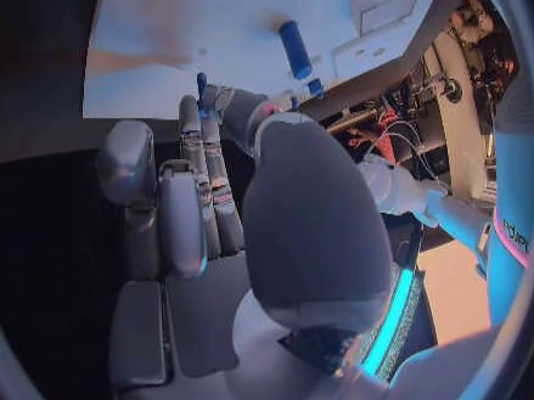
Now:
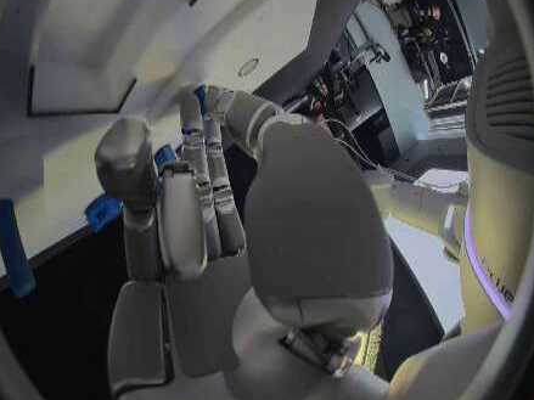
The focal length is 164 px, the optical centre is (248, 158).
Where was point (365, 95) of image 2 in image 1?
[431, 126]
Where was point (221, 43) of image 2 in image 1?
[381, 34]
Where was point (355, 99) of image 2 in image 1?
[422, 126]
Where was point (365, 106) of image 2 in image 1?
[430, 137]
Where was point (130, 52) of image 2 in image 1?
[378, 21]
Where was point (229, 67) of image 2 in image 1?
[373, 47]
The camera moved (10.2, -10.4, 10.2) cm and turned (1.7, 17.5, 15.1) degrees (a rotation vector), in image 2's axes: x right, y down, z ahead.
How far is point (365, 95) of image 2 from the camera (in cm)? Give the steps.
Same point in image 1: (431, 126)
Lens distortion: too large to triangulate
Depth by eye ≈ 112.8 cm
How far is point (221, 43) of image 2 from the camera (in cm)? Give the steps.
Same point in image 1: (381, 34)
Lens distortion: too large to triangulate
Depth by eye ≈ 9.5 cm
